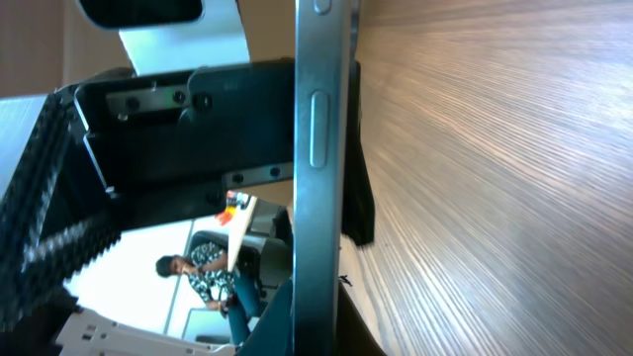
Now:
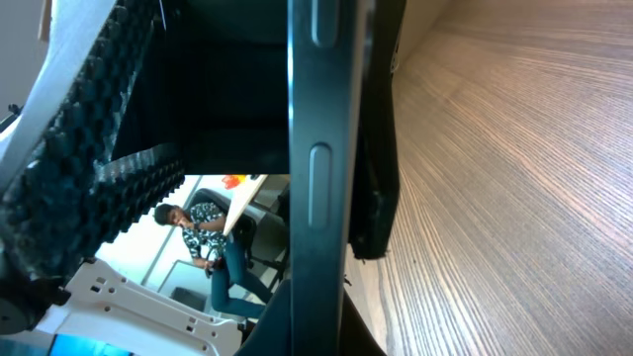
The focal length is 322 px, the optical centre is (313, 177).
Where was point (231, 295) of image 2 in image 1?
[251, 328]
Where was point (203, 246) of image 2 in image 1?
[212, 288]
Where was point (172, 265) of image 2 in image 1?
[187, 314]
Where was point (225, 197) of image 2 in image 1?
[222, 234]
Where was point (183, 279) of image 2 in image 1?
[201, 325]
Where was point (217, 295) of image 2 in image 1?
[237, 332]
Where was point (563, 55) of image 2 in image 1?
[462, 22]
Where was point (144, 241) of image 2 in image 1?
[154, 297]
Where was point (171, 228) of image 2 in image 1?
[177, 278]
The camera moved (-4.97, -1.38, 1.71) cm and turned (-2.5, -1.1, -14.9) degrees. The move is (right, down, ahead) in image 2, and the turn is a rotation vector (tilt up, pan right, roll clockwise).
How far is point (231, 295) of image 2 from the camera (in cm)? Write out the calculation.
Match in image 1: (251, 328)
Lens distortion: small
Without the rotation = (251, 328) rotated by (2.5, 1.1, 14.9) degrees = (224, 291)
Disparity in x = 224 - 231 = -7 px, too small to triangulate
Depth: about 216.4 cm
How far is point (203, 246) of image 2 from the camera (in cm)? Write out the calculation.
Match in image 1: (212, 288)
Lens distortion: small
Without the rotation = (212, 288) rotated by (2.5, 1.1, 14.9) degrees = (197, 244)
Disparity in x = 197 - 203 = -6 px, too small to triangulate
Depth: about 235.2 cm
